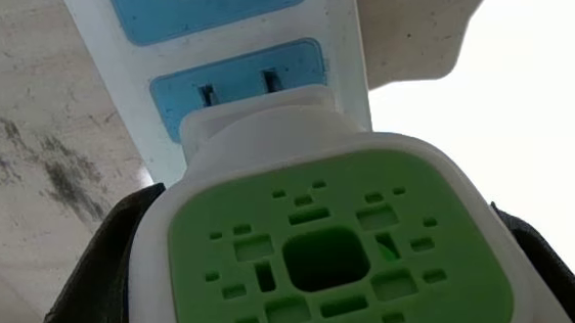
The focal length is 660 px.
The spot at <433, 41> sits 171 millimeters from the camera.
Seen from the camera, the spot at <0, 17> lies at a depth of 154 millimeters.
Seen from the camera, the spot at <315, 234> lies at a depth of 82 millimeters.
As far as I can tell, the spot at <85, 301> is 95 millimeters from the camera.
The spot at <228, 142> is farther from the camera than the spot at <470, 248> by 29 millimeters.
